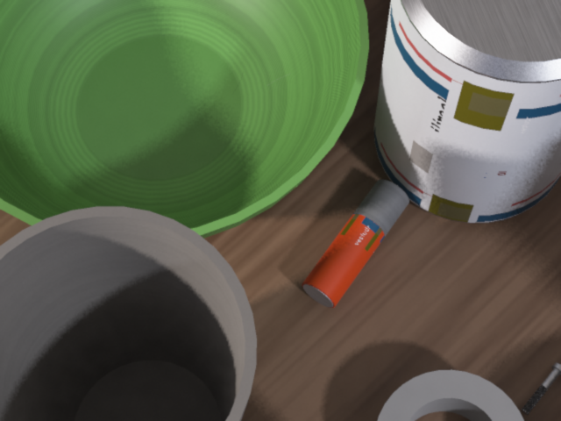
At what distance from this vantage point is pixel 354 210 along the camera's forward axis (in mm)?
406

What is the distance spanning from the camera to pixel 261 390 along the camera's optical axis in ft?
1.241

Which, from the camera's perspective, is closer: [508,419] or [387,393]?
[508,419]

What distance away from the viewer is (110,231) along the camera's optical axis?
0.987 ft

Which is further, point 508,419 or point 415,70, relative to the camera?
point 508,419

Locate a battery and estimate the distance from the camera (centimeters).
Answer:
[356, 243], 38.5 centimeters

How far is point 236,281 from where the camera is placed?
28.6 cm

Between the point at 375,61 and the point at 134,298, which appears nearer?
the point at 134,298

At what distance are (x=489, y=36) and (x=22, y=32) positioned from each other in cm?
19.5

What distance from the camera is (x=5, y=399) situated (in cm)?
31.2

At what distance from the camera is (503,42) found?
306 mm

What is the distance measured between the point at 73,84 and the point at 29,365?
0.447 ft

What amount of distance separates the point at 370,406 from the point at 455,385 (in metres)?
0.033

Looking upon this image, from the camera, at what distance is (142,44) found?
1.417 feet

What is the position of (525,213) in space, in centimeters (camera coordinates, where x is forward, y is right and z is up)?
(40.4, 9.2, -0.1)

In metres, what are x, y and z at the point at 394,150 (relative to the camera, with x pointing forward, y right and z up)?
(0.385, 0.041, 0.021)

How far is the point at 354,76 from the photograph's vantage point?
0.370 metres

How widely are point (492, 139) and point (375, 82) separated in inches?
3.88
